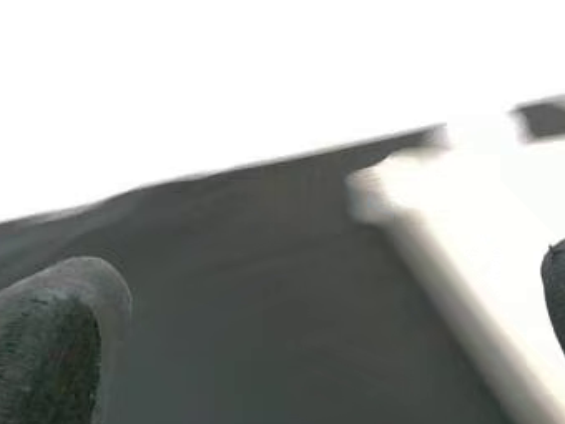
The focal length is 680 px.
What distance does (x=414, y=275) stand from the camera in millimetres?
456

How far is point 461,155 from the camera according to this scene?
0.549m

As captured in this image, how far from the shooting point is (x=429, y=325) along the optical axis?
41.2cm

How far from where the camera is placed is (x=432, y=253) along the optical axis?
474 mm

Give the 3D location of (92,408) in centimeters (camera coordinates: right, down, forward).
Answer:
(-2.3, 2.4, 8.3)

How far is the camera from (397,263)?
46.9 cm

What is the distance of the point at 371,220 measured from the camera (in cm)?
52.3

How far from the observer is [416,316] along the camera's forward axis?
0.421 metres

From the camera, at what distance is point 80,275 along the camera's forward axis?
3.52 inches

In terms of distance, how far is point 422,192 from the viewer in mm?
556
